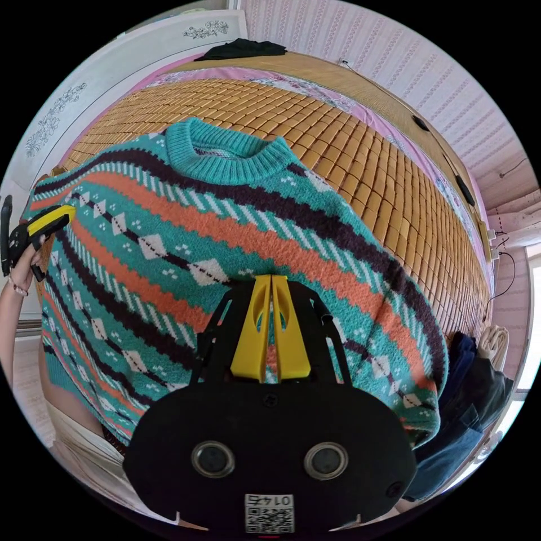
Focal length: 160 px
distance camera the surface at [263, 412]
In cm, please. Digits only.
4.1
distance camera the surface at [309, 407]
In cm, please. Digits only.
4.2
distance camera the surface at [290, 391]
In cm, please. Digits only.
4.7
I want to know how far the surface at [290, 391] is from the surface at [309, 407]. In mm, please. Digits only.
9
